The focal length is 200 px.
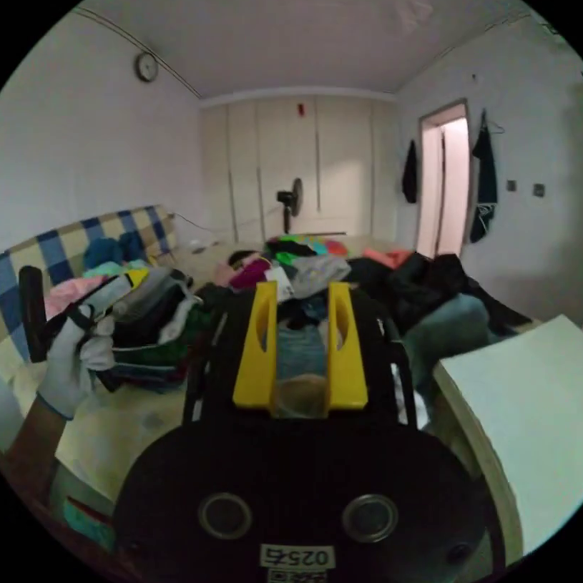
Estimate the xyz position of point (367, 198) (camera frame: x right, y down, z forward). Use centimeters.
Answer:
(115.1, -142.2, 273.8)

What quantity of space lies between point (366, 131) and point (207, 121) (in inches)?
97.16

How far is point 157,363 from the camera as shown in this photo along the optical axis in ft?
1.285

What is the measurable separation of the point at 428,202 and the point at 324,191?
1499 millimetres

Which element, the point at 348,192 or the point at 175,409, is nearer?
the point at 175,409

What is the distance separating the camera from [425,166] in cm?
194.7

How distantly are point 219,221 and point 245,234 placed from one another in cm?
48.0

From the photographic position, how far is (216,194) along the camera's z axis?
9.235ft

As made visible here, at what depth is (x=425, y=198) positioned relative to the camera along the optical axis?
83.59 inches

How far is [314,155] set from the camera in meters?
2.529

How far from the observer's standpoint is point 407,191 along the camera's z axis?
2.281 meters

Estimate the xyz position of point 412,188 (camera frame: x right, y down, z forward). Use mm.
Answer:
(1631, -1395, 2202)

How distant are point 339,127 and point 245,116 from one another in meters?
1.442

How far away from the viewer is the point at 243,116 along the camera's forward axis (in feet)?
7.543

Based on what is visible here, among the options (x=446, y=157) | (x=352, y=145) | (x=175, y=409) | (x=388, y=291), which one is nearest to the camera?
(x=175, y=409)

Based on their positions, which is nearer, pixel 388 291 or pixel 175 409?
pixel 175 409

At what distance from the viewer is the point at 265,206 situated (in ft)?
9.470

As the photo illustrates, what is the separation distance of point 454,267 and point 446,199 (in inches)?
89.94

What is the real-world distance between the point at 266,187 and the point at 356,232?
155.6cm

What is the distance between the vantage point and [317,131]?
2377 millimetres

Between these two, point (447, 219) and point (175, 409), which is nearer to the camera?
point (175, 409)

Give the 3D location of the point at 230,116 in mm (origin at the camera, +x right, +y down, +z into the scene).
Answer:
(-980, -2653, 2297)

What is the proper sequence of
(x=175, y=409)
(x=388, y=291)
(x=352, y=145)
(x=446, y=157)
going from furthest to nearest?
1. (x=352, y=145)
2. (x=446, y=157)
3. (x=388, y=291)
4. (x=175, y=409)
